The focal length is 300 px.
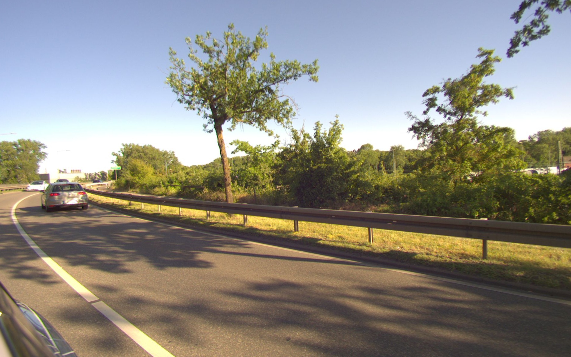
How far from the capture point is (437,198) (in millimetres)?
9196

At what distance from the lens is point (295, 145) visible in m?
18.2

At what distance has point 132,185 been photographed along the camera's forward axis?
28.3 meters

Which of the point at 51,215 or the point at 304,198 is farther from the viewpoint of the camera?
the point at 51,215

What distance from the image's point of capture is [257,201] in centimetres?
1413

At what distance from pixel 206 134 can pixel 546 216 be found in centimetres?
991

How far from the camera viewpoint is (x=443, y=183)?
10.2 metres

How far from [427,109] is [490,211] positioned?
789 cm

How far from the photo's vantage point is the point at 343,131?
442 inches

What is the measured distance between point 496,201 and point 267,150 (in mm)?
11284

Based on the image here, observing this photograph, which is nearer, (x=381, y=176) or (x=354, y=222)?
(x=354, y=222)

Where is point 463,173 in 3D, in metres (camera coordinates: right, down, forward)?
(7.49, -0.22, 12.75)

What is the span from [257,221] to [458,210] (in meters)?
5.80

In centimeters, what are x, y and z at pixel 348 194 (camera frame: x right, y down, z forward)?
(250, 61, 1192)

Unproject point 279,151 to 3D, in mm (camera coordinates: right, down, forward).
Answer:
(-358, -1615, 18371)

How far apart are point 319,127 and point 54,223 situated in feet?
35.8

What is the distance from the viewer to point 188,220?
33.8ft

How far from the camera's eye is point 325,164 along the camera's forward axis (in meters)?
11.9

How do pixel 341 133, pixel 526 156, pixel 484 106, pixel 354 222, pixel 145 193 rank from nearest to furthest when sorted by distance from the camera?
1. pixel 354 222
2. pixel 341 133
3. pixel 526 156
4. pixel 484 106
5. pixel 145 193

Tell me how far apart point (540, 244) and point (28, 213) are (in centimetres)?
1970

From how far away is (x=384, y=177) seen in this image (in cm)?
1223

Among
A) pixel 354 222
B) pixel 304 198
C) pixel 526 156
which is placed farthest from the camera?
pixel 526 156

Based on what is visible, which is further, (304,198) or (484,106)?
(484,106)
